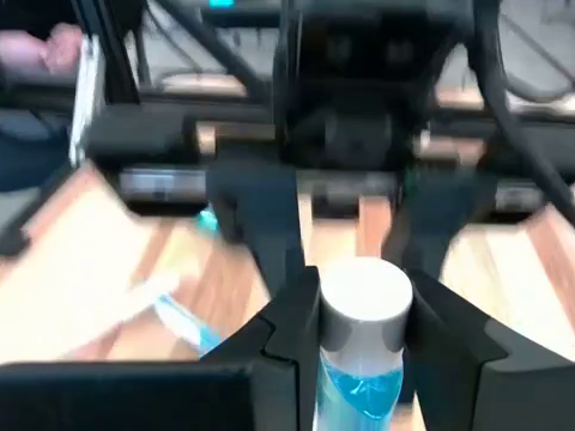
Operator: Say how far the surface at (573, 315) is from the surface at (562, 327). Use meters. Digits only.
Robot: 0.019
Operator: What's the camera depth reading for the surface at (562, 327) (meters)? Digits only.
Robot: 0.290
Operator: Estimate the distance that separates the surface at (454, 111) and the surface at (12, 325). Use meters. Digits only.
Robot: 0.558
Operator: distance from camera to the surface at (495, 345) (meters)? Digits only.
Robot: 0.060
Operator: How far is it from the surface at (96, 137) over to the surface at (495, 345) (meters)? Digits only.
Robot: 0.135
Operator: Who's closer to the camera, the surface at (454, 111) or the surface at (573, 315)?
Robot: surface at (573, 315)
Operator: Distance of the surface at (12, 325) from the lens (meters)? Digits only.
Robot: 0.314
